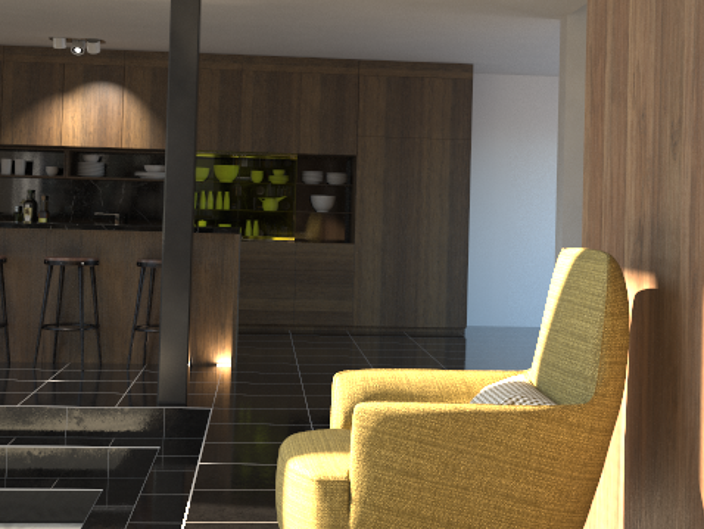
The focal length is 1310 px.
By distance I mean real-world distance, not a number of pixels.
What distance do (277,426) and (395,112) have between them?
20.3 ft

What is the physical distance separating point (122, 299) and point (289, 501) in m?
6.41

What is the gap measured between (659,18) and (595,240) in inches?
39.6

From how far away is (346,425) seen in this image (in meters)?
4.24

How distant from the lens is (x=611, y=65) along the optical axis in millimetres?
4536

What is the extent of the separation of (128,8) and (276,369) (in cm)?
297

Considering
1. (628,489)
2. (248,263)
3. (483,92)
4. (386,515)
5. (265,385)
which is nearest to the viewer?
(386,515)

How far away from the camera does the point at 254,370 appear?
9716 millimetres

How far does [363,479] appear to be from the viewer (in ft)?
11.8

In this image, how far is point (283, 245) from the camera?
42.3ft

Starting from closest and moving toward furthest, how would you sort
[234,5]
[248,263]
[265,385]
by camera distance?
1. [265,385]
2. [234,5]
3. [248,263]

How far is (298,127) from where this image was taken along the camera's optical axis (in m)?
12.8

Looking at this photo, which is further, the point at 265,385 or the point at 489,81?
the point at 489,81

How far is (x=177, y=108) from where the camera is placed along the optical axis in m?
7.93

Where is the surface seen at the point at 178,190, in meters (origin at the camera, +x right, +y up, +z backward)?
(-1.05, 0.45, -7.95)

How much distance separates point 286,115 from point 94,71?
190 centimetres

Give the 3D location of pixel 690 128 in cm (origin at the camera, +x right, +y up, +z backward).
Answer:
(97, 39, -369)

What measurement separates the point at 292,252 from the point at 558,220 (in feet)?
12.4

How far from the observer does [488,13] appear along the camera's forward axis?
380 inches

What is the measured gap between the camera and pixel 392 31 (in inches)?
425

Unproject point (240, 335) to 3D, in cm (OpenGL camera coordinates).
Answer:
(-103, -65, -1234)

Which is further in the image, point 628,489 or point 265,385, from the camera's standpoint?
point 265,385
